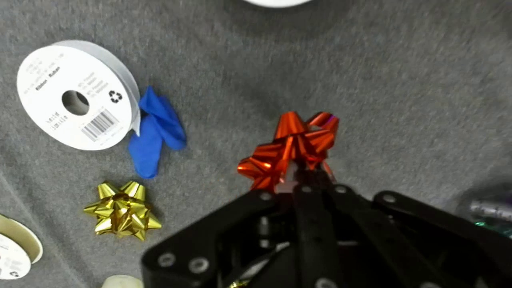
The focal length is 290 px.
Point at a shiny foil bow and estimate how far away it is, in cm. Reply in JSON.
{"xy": [121, 211], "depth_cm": 26.5}
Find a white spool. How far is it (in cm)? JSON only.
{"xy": [70, 69], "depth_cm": 20.2}
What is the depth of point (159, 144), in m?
0.24
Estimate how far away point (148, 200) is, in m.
0.29
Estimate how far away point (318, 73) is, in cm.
21.7
